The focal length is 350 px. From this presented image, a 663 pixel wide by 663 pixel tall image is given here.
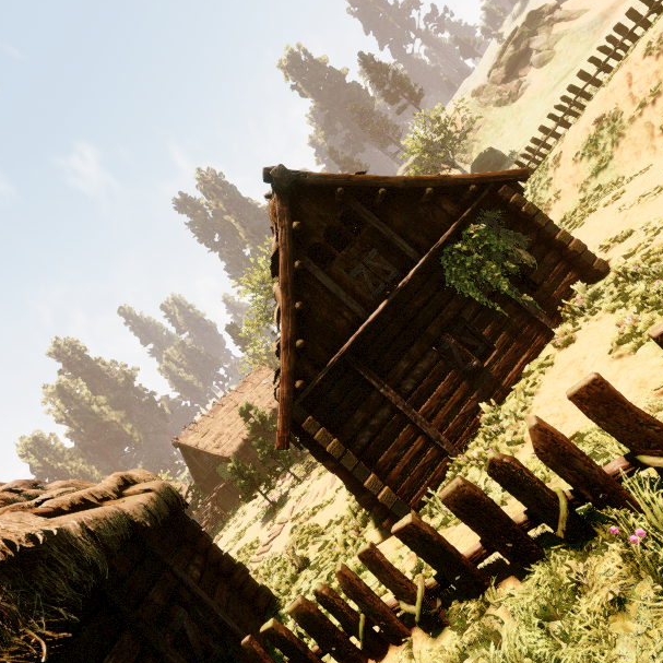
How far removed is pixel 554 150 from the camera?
1798 centimetres

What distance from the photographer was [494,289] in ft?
28.7

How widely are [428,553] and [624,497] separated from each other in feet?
5.15

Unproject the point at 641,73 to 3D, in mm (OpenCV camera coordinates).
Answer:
(11501, -9567, 12987)

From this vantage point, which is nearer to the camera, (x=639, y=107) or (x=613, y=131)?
(x=639, y=107)

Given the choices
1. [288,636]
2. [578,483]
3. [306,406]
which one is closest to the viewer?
[578,483]

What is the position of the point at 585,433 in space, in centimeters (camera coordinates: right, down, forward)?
(397, 158, 553)

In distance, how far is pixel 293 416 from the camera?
25.5 feet

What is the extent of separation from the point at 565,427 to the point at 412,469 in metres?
3.26

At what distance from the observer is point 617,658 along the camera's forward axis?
6.60 ft

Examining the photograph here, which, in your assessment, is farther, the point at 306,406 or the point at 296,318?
the point at 296,318

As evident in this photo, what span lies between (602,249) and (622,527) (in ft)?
33.9

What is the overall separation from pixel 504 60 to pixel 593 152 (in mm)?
40305

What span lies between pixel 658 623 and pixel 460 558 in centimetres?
135

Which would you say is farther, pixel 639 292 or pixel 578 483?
pixel 639 292

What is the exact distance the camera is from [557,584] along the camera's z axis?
2.54m

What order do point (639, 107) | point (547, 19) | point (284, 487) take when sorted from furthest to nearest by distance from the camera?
point (547, 19) > point (284, 487) > point (639, 107)

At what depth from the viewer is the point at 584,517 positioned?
2.84 metres

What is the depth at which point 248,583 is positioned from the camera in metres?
7.98

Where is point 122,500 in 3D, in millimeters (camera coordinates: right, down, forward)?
(-3407, 2761, 5700)

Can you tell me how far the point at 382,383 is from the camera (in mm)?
8122

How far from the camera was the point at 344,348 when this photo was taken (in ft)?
26.6

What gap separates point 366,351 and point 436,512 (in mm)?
3582
